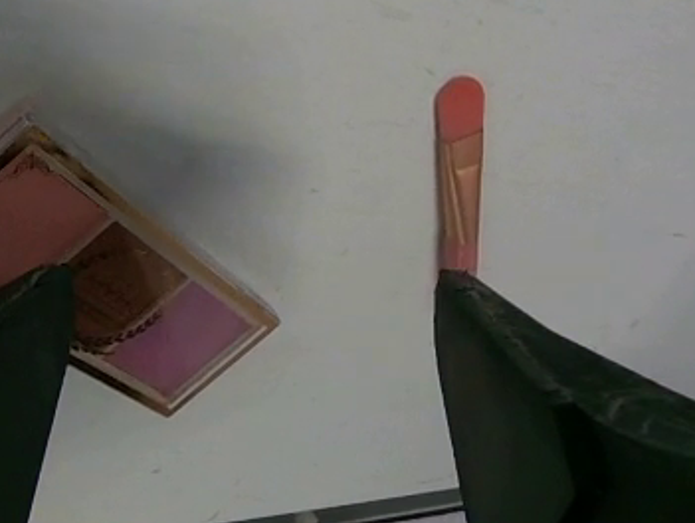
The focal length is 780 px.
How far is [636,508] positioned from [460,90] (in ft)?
0.555

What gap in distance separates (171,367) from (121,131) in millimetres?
80

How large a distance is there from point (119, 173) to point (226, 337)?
67mm

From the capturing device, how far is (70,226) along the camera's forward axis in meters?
0.180

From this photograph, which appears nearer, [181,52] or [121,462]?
[181,52]

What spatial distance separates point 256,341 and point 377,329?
0.186 feet

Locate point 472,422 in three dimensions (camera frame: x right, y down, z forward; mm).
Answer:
(19, 24, 123)

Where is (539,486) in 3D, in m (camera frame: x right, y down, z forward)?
(0.021, 0.025, 0.092)

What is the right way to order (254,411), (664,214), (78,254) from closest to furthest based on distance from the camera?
(78,254), (254,411), (664,214)

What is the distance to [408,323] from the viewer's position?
0.286 meters

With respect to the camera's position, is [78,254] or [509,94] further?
[509,94]

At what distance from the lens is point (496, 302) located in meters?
0.126

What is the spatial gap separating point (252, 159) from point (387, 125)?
0.041 m

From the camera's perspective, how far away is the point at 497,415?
10.8cm

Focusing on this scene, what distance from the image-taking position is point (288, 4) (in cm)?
17.9

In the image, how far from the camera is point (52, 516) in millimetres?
258

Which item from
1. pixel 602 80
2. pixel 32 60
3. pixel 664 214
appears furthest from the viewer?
pixel 664 214

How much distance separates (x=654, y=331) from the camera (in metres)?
0.392

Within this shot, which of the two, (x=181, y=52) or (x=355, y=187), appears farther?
(x=355, y=187)

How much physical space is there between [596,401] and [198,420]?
0.196 m

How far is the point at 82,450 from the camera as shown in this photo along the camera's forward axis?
24.4cm

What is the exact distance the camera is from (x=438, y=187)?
9.70 inches

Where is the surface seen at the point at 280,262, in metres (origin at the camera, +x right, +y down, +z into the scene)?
(-0.020, 0.000, 0.233)
